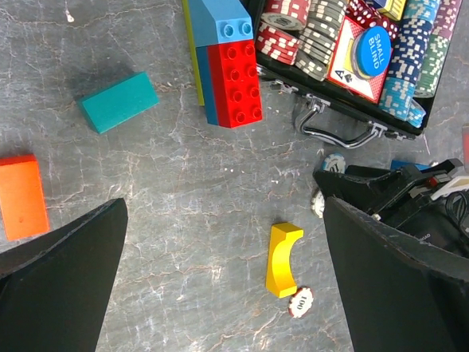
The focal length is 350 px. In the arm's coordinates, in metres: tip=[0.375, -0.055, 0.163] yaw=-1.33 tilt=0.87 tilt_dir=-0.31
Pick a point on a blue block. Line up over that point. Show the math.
Blue block: at (220, 17)
Spot straight below the gripper: (126, 157)
Gap right in the image: about 0.059 m
Gap up in the image: about 0.105 m
Image right, in the arm's axes = (cos(yaw), sin(yaw)) = (cos(-1.33), sin(-1.33)) = (0.238, -0.971)
Image up, in the arm's axes = (-sin(yaw), cos(yaw)) = (0.971, 0.238)
Move = gap right * image right + gap up * image up = 0.059 * (0.238, -0.971) + 0.105 * (0.971, 0.238) = (0.116, -0.032) m
Goal = tip + move = (0.375, -0.055) + (0.116, -0.032) = (0.491, -0.087) m
Distance to move = sqrt(0.116^2 + (-0.032)^2) = 0.120 m
Lined up to begin with (within 0.02 m)? 0.120 >= 0.02, so no
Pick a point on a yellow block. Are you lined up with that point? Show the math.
Yellow block: at (286, 232)
Spot straight below the gripper: (126, 157)
Gap right in the image: about 0.158 m
Gap up in the image: about -0.090 m
Image right, in the arm's axes = (cos(yaw), sin(yaw)) = (cos(-1.33), sin(-1.33)) = (0.238, -0.971)
Image up, in the arm's axes = (-sin(yaw), cos(yaw)) = (0.971, 0.238)
Move = gap right * image right + gap up * image up = 0.158 * (0.238, -0.971) + (-0.090) * (0.971, 0.238) = (-0.050, -0.175) m
Goal = tip + move = (0.375, -0.055) + (-0.050, -0.175) = (0.325, -0.230) m
Distance to move = sqrt((-0.050)^2 + (-0.175)^2) = 0.182 m
Lined up (within 0.02 m)? 0.182 >= 0.02, so no
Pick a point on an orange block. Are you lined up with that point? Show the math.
Orange block: at (16, 170)
Spot straight below the gripper: (126, 157)
Gap right in the image: about -0.076 m
Gap up in the image: about 0.002 m
Image right, in the arm's axes = (cos(yaw), sin(yaw)) = (cos(-1.33), sin(-1.33)) = (0.238, -0.971)
Image up, in the arm's axes = (-sin(yaw), cos(yaw)) = (0.971, 0.238)
Move = gap right * image right + gap up * image up = -0.076 * (0.238, -0.971) + 0.002 * (0.971, 0.238) = (-0.016, 0.074) m
Goal = tip + move = (0.375, -0.055) + (-0.016, 0.074) = (0.359, 0.019) m
Distance to move = sqrt((-0.016)^2 + 0.074^2) = 0.076 m
Lined up (within 0.02 m)? 0.076 >= 0.02, so no
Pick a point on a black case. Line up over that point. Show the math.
Black case: at (326, 96)
Spot straight below the gripper: (126, 157)
Gap right in the image: about 0.193 m
Gap up in the image: about 0.051 m
Image right, in the arm's axes = (cos(yaw), sin(yaw)) = (cos(-1.33), sin(-1.33)) = (0.238, -0.971)
Image up, in the arm's axes = (-sin(yaw), cos(yaw)) = (0.971, 0.238)
Move = gap right * image right + gap up * image up = 0.193 * (0.238, -0.971) + 0.051 * (0.971, 0.238) = (0.095, -0.175) m
Goal = tip + move = (0.375, -0.055) + (0.095, -0.175) = (0.470, -0.230) m
Distance to move = sqrt(0.095^2 + (-0.175)^2) = 0.199 m
Lined up to begin with (within 0.02 m)? 0.199 >= 0.02, so no
